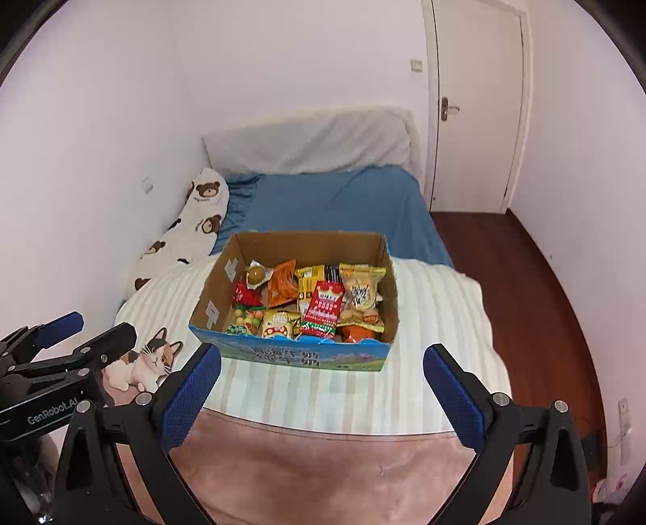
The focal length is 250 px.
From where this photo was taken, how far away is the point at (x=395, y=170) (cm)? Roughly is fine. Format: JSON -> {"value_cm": 184}
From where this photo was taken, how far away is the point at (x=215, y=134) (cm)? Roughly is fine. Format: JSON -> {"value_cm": 153}
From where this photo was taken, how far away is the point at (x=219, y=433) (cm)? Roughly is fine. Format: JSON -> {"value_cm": 39}
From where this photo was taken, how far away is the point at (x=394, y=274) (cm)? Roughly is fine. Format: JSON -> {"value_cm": 47}
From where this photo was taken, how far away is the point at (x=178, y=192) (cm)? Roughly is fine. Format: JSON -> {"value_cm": 136}
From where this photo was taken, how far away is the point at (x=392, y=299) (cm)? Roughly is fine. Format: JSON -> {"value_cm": 46}
